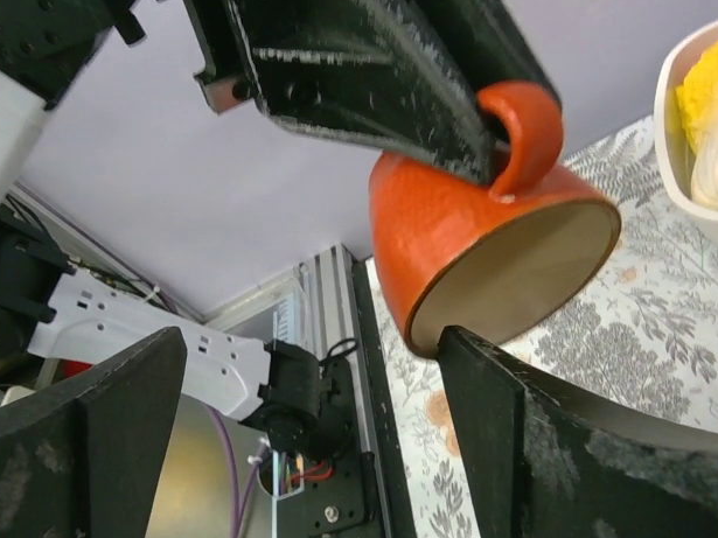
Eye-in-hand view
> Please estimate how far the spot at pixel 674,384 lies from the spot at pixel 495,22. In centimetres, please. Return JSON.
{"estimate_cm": 41.6}
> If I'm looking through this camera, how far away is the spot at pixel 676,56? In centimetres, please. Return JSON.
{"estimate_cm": 54.1}
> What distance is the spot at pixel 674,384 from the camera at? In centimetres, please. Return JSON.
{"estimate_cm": 43.3}
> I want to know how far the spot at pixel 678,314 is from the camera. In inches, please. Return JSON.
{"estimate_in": 18.3}
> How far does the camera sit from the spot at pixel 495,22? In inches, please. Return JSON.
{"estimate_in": 4.6}
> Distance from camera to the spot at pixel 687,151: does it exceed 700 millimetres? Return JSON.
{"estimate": false}
